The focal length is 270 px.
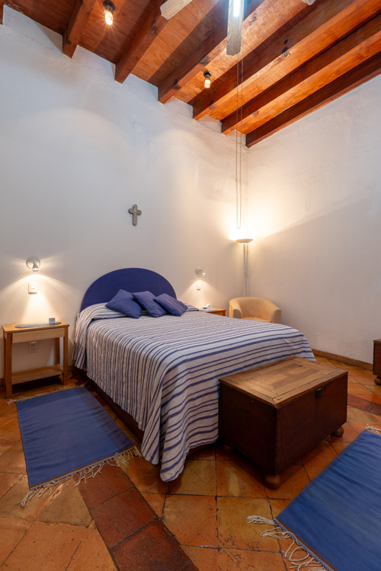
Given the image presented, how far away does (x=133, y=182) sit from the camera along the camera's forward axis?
360cm

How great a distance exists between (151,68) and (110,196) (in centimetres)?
175

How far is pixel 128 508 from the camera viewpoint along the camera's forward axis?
4.31 ft

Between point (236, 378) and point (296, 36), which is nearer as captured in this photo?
point (236, 378)

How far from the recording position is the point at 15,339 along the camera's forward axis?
2.50 meters

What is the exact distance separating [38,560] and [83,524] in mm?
196

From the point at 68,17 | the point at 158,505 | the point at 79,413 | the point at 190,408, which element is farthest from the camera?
the point at 68,17

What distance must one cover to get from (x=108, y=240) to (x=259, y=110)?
3.02 metres

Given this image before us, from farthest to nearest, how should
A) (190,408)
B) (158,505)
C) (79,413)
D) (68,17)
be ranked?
(68,17), (79,413), (190,408), (158,505)

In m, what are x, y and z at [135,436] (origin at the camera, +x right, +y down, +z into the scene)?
(-0.39, 1.07, 1.91)

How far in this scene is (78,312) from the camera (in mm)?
3178

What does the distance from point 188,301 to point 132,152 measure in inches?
87.9

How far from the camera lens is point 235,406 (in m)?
1.58

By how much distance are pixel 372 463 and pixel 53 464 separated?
1.89 m

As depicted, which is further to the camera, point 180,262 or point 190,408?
point 180,262

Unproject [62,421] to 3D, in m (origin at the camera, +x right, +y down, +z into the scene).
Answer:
(-0.99, 1.05, 2.09)

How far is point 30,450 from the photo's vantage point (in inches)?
68.6

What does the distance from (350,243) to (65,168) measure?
11.8 ft

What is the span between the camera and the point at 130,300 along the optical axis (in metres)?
3.10

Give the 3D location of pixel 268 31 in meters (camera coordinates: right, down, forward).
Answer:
(0.86, -2.79, 2.97)

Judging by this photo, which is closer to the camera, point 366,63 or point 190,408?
point 190,408

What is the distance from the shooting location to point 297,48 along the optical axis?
3.05m

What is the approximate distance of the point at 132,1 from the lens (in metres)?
2.63
